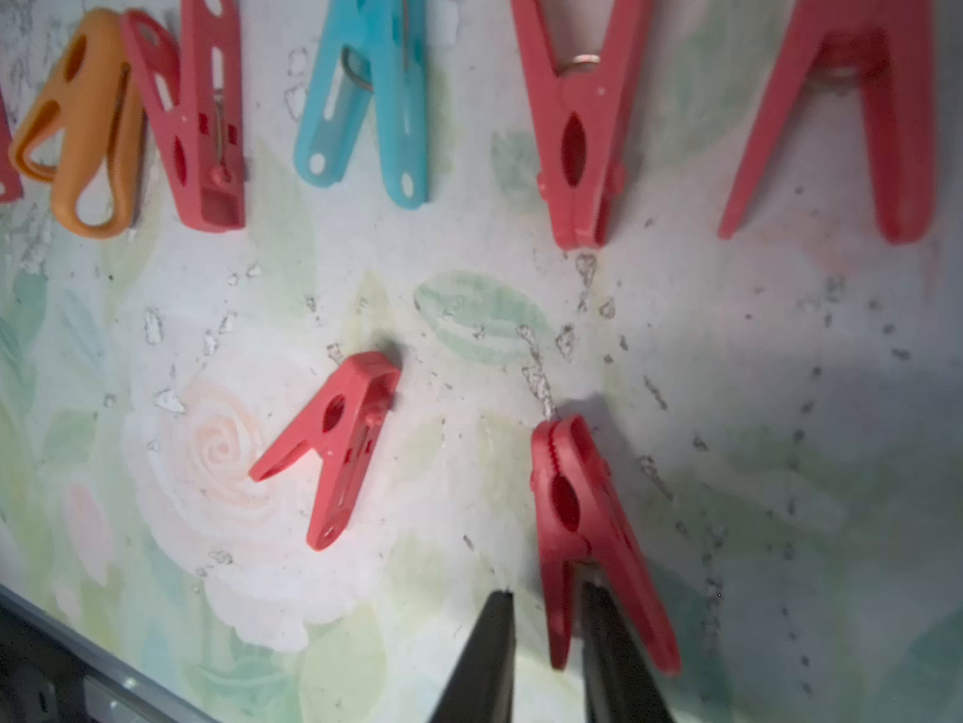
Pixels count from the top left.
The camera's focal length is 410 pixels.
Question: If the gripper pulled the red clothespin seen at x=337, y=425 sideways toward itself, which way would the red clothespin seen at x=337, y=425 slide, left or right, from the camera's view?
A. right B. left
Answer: A.

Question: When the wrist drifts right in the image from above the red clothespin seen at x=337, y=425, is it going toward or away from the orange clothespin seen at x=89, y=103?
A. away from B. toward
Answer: A.

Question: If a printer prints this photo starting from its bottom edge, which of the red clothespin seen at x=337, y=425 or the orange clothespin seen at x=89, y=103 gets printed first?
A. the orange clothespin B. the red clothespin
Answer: B.

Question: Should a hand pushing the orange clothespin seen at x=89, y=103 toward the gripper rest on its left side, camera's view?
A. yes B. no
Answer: A.

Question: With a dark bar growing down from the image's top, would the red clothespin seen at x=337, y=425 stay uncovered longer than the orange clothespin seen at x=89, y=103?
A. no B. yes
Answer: B.

